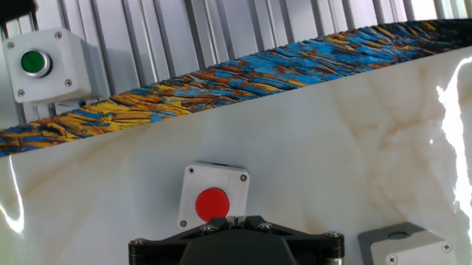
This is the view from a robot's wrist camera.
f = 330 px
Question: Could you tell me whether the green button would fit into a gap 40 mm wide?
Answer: Yep.

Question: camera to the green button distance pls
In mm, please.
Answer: Around 348 mm.

